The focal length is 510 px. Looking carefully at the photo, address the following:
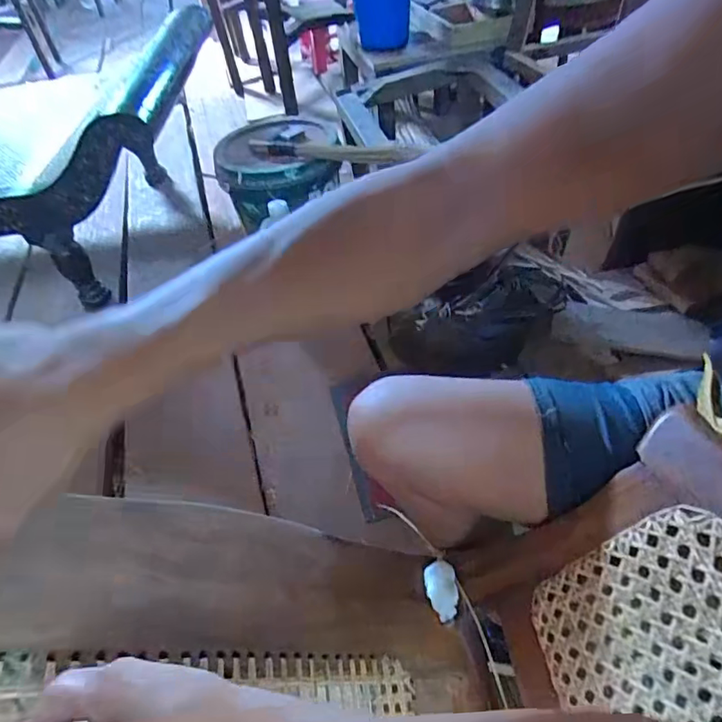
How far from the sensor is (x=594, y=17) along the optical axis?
52.88 inches

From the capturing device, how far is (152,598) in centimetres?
34.2

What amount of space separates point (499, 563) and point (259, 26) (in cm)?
226.4

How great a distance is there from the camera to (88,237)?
1.678m

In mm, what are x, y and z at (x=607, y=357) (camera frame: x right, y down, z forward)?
(490, -7, 1017)

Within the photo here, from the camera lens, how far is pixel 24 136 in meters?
1.657

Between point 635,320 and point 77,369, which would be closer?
point 77,369

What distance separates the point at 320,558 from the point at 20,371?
0.289 m

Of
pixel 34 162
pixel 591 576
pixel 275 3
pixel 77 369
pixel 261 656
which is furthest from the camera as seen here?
pixel 275 3

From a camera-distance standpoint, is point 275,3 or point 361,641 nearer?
point 361,641

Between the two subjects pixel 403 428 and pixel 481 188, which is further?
pixel 403 428

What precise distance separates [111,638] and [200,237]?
1.416m

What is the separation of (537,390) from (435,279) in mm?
219

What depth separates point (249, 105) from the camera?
221.6 centimetres

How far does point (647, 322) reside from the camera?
1.016 meters

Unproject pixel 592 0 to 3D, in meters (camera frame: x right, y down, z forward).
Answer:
(0.610, -0.951, 1.348)

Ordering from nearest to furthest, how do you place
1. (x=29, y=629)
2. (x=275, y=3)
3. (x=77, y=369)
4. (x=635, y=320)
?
(x=77, y=369)
(x=29, y=629)
(x=635, y=320)
(x=275, y=3)

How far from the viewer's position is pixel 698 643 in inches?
13.88

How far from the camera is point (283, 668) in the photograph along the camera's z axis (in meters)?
0.372

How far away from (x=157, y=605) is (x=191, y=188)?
5.396 feet

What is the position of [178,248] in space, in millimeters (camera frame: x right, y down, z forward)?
(-560, -346, 1568)

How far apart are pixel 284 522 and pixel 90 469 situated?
21.9 centimetres

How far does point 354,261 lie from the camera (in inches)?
11.70
